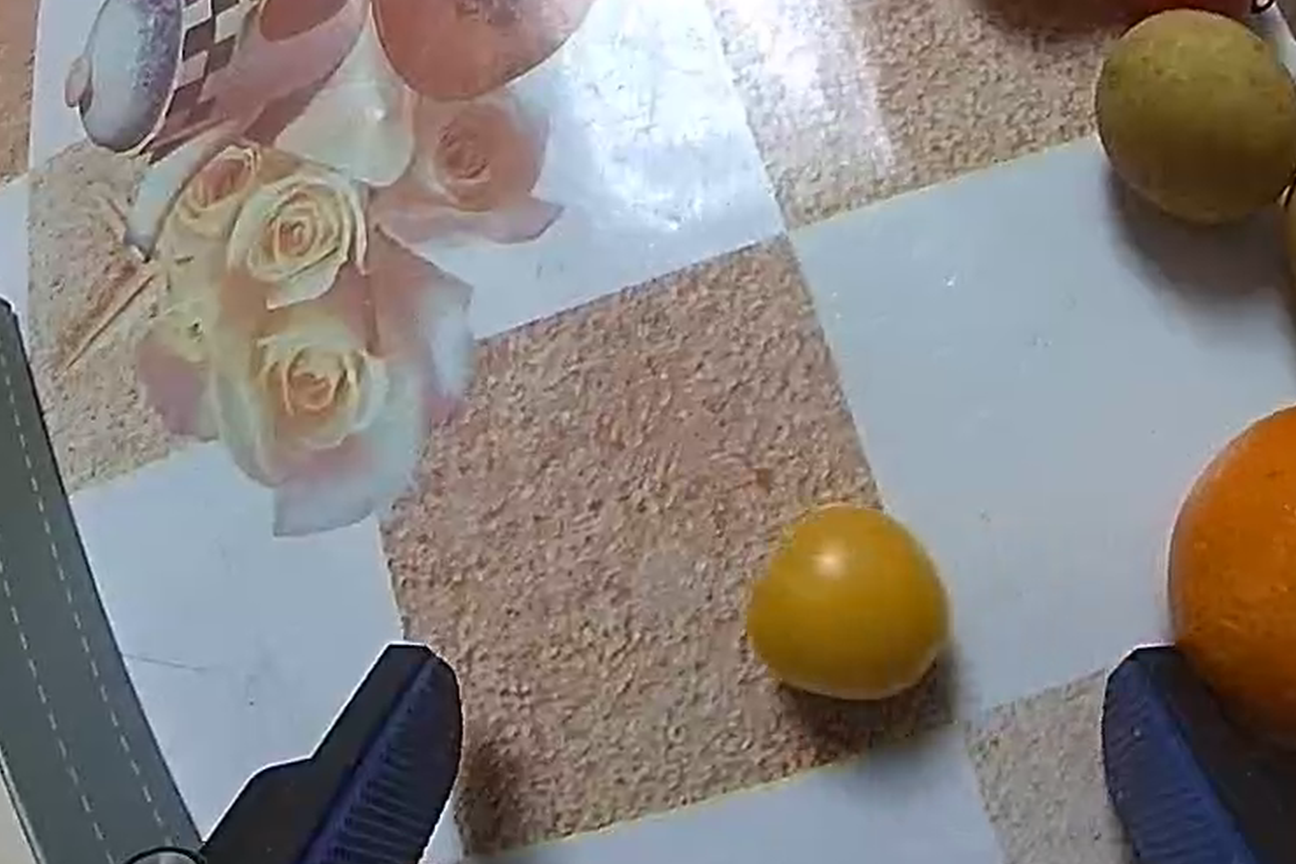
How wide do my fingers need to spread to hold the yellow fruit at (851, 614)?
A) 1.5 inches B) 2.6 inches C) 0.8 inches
C)
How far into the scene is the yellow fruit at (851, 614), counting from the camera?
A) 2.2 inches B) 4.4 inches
B)
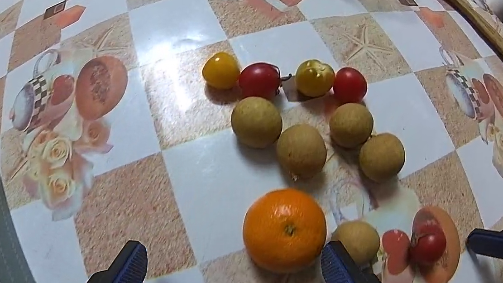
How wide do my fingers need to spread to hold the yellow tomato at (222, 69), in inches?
0.8 inches.
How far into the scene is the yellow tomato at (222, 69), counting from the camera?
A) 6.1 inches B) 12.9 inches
A)
